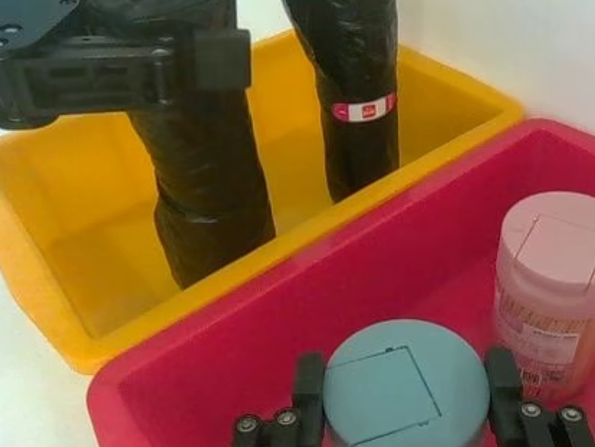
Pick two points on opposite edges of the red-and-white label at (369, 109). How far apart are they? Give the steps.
Actual span ≈ 3.1 cm
Edge pixels: (334, 115), (394, 105)
Span in pixels = √((394 - 334)² + (115 - 105)²) = 61 px
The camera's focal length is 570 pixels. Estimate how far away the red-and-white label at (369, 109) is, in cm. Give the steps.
Distance = focal length × actual span / span in pixels = 570 × 3.1 / 61 = 29.0 cm
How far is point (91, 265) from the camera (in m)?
0.319
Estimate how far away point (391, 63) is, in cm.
27.8
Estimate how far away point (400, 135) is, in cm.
36.3
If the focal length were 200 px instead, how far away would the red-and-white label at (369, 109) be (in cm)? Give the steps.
Distance = focal length × actual span / span in pixels = 200 × 3.1 / 61 = 10.2 cm
